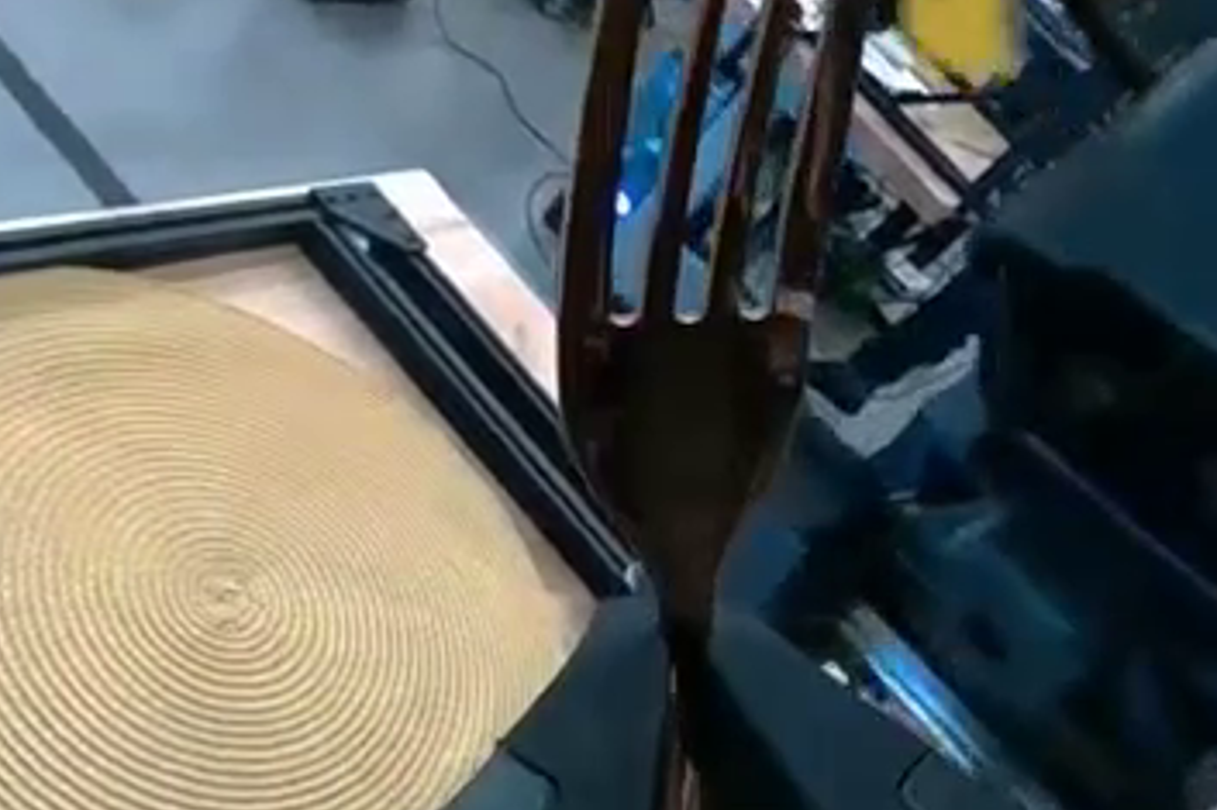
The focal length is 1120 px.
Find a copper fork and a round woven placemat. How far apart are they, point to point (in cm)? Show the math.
Copper fork: pixel (677, 384), depth: about 10.2 cm
Round woven placemat: pixel (125, 611), depth: about 44.9 cm
Offset in the image plane: about 19.9 cm
Depth offset = 44.9 - 10.2 = 34.7 cm
Distance = sqrt(offset in the image plane^2 + depth offset^2) = sqrt(19.9^2 + 34.7^2) = 40.0 cm
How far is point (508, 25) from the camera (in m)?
3.374
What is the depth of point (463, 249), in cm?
78.4
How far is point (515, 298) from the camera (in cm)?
78.7
